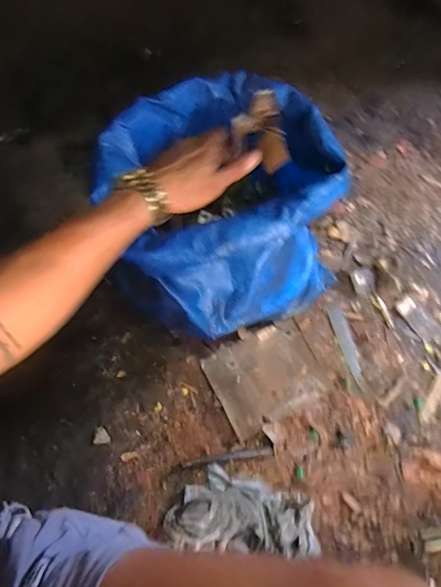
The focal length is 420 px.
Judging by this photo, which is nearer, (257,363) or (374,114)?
(257,363)

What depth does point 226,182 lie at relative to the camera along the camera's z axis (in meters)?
0.471

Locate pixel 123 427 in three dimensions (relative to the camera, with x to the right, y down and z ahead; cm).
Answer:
(-17.7, 24.3, 76.6)

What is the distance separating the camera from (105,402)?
2.589ft

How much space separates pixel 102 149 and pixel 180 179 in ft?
0.807

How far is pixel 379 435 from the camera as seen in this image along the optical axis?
0.779m

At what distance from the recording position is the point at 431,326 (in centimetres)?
88.3

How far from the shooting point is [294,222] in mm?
565

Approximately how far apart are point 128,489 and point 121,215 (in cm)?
51.7

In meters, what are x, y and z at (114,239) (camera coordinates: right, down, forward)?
(-0.107, -0.054, 0.424)

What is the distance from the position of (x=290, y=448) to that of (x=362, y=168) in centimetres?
71.0

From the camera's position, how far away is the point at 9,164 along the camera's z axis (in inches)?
45.10

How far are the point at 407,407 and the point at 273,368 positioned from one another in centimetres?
26.3

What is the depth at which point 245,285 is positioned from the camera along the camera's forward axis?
2.180 feet

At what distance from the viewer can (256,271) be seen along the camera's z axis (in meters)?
0.639

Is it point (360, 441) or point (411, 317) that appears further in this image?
point (411, 317)

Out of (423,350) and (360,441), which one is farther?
(423,350)

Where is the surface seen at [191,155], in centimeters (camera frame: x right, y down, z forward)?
(-3.2, -15.2, 46.4)

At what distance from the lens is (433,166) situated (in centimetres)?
107.9

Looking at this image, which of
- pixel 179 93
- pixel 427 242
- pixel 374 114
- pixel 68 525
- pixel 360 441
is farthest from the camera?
pixel 374 114

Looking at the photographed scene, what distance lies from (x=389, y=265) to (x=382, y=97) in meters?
0.545

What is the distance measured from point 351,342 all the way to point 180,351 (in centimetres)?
34.2

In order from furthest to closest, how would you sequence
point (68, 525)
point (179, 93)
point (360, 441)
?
point (360, 441) > point (179, 93) > point (68, 525)
